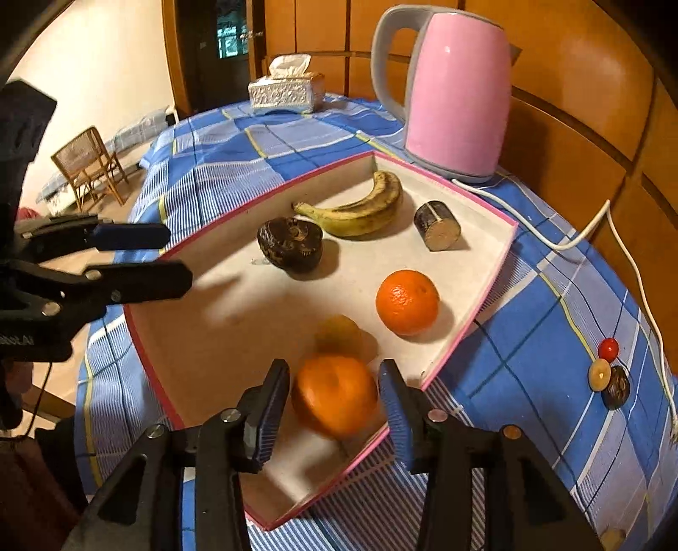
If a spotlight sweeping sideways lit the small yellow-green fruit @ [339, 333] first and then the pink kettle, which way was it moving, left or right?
right
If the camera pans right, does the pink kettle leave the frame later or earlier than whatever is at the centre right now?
later
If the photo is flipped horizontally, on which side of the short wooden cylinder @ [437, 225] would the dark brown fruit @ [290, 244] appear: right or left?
right
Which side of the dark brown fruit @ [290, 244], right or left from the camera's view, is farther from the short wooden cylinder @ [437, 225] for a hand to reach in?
left
